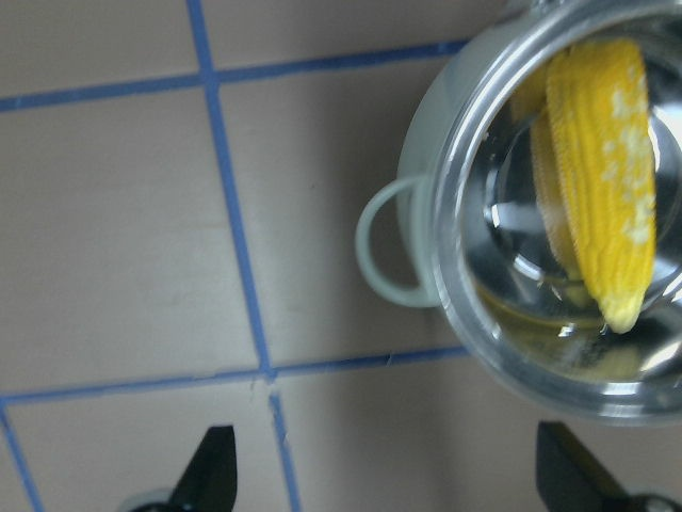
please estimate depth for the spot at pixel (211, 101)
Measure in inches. ~14.1in
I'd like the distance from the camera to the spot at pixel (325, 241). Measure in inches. ~15.4in
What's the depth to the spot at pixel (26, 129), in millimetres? ~362mm
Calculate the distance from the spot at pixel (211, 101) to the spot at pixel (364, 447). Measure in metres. ~0.319m
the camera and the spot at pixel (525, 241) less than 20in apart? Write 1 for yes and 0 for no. 1
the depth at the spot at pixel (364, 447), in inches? ~17.7in
